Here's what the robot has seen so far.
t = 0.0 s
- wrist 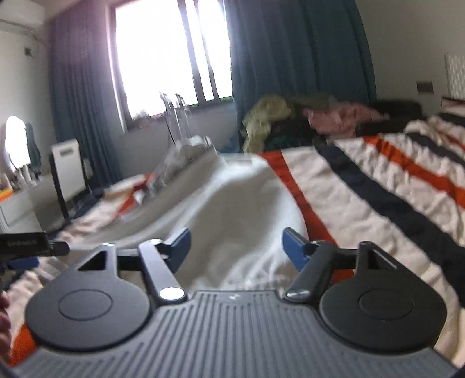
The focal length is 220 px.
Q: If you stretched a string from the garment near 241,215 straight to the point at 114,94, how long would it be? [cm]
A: 204.7
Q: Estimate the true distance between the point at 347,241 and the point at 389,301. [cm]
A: 27.4
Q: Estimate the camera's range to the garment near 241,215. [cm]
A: 35.8
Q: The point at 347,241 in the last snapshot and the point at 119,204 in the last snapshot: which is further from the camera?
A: point at 119,204 in the last snapshot
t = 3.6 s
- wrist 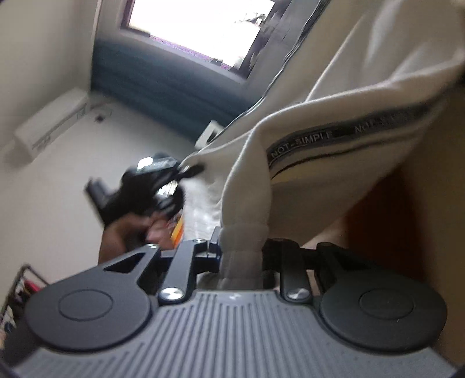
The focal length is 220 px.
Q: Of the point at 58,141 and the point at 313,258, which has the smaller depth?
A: point at 313,258
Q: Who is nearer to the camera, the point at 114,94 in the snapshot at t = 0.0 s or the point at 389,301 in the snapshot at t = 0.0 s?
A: point at 389,301 in the snapshot at t = 0.0 s
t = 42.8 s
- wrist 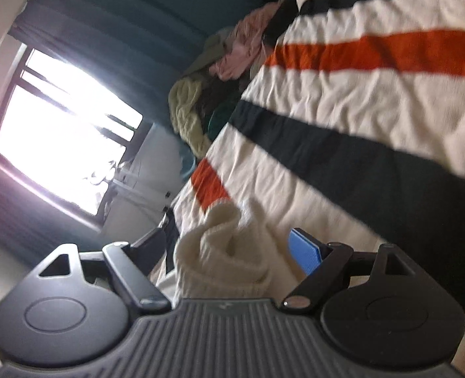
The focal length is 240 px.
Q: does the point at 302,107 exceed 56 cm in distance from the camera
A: No.
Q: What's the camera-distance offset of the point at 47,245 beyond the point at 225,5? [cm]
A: 29.8
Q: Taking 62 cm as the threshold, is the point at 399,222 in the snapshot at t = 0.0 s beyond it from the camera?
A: No.
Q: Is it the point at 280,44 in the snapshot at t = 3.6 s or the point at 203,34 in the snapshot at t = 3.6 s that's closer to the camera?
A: point at 280,44 in the snapshot at t = 3.6 s
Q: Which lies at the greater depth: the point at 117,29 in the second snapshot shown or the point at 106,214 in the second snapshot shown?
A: point at 117,29 in the second snapshot shown
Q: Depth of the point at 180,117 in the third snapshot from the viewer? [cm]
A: 151.9
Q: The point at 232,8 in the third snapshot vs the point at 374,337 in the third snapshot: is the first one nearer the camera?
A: No.
